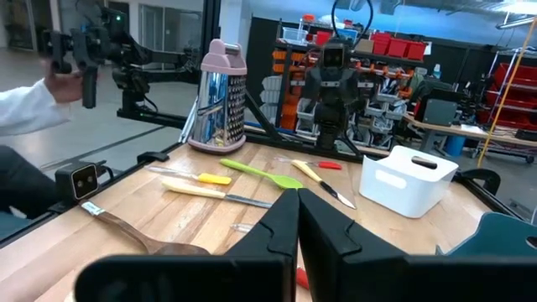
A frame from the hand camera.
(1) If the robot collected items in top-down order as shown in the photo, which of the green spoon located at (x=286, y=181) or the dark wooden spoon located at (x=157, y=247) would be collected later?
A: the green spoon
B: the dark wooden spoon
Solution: B
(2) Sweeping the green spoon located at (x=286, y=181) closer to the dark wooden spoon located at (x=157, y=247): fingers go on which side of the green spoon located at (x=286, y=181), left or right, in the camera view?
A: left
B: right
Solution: B
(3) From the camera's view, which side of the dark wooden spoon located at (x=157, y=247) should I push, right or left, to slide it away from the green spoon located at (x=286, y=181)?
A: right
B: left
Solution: A
